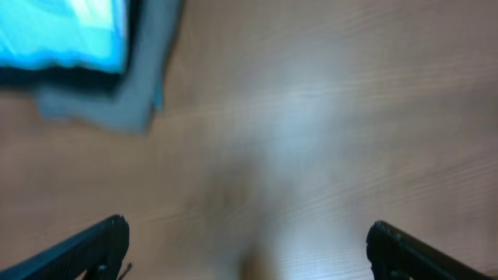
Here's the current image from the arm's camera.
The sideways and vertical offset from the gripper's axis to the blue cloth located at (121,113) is 20 cm to the left and 6 cm down.
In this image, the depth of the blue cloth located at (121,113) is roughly 40 cm.
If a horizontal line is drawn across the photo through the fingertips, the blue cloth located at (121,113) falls above it.
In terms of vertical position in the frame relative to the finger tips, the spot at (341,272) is further down.
